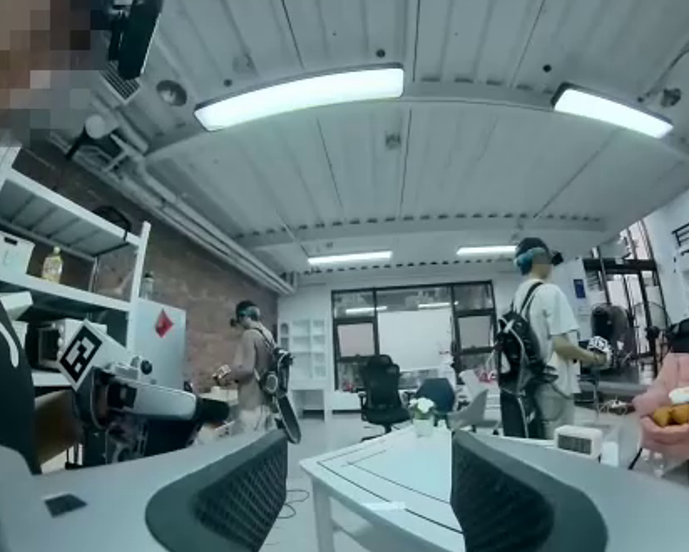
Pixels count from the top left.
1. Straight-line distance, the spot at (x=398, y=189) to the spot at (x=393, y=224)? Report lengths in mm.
About 656 millimetres apart.
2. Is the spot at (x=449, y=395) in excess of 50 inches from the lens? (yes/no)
Yes
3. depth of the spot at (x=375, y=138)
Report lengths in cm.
I'd estimate 212.9 centimetres.
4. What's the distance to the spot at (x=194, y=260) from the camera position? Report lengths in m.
Somewhere near 2.916 metres.
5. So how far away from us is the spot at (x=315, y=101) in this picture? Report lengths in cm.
Maybe 135.9 centimetres.
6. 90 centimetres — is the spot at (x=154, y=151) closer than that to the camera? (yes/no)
No
